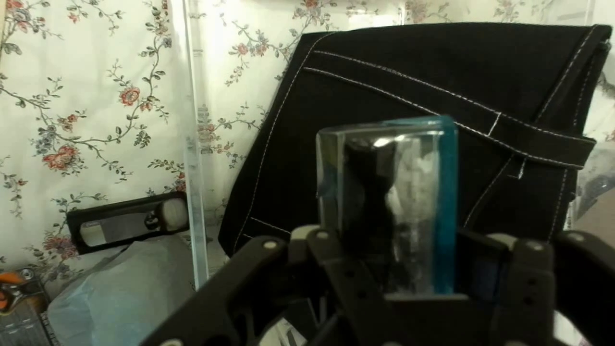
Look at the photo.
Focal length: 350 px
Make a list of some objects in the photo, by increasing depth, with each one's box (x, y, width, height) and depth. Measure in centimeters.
1. black fabric bag: [219, 23, 392, 232], 32.0 cm
2. light blue plastic bag: [48, 235, 146, 111], 37.3 cm
3. orange black tool: [0, 277, 41, 38], 44.0 cm

